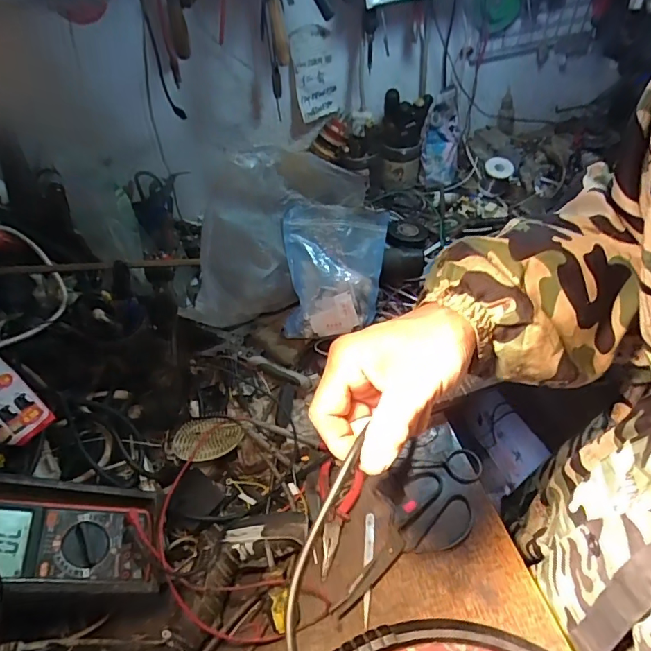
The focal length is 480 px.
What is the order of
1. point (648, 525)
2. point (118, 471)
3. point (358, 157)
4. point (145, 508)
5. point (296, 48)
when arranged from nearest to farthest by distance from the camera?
point (648, 525) < point (145, 508) < point (118, 471) < point (296, 48) < point (358, 157)

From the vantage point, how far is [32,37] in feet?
2.255

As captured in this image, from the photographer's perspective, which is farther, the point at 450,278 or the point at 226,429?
the point at 226,429

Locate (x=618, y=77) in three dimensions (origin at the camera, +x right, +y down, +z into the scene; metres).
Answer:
(0.616, -0.523, 1.020)

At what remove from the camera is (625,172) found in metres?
0.345

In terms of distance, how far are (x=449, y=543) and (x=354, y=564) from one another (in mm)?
115

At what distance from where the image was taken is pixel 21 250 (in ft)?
2.363

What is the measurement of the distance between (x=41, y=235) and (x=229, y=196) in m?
0.321

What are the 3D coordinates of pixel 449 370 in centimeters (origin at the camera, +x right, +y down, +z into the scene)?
(7.5, 2.7, 29.2)

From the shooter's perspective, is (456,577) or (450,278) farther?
(456,577)

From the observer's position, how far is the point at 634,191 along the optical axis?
1.120 feet

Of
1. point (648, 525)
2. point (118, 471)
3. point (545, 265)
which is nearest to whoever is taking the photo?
point (545, 265)

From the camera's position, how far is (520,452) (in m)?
1.271

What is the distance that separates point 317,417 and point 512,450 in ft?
3.813

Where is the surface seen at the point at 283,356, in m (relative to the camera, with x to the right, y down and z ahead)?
(-0.061, 0.044, 0.694)

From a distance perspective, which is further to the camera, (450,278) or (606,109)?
(606,109)

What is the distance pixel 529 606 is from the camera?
521 millimetres

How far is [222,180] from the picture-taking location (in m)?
0.566

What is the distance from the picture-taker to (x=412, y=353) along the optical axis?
30.1 centimetres

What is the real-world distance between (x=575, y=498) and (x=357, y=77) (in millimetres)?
804

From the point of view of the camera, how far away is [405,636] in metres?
0.406

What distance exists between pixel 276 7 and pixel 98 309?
551mm

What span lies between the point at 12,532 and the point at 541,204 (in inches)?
35.00
